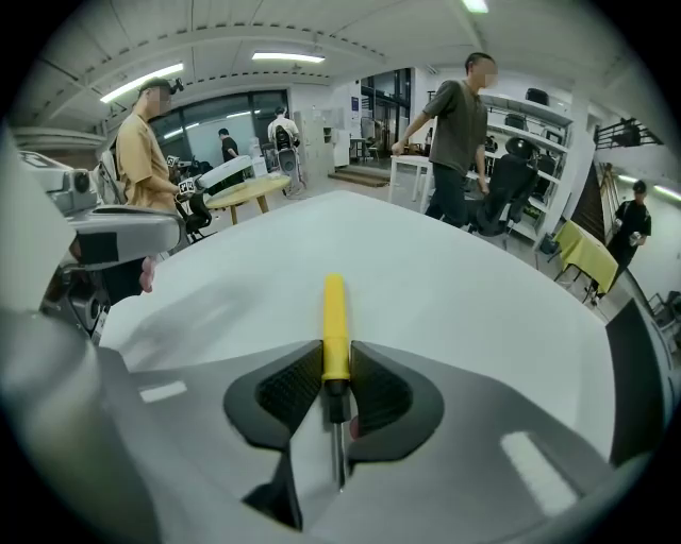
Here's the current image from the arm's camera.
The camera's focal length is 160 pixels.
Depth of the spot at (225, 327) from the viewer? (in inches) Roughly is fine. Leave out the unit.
6
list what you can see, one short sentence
A gripper, a hand tool, a white tabletop, several people, chairs, other tables, shelves and ceiling lights.
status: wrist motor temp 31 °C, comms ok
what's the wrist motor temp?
31 °C
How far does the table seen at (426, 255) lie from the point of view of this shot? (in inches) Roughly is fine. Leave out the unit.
8
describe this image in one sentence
A fisheye view over a white tabletop shows black gripper jaws around a yellow-handled tool, with several people, tables and shelves in the room behind.
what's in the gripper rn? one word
Screwdriver
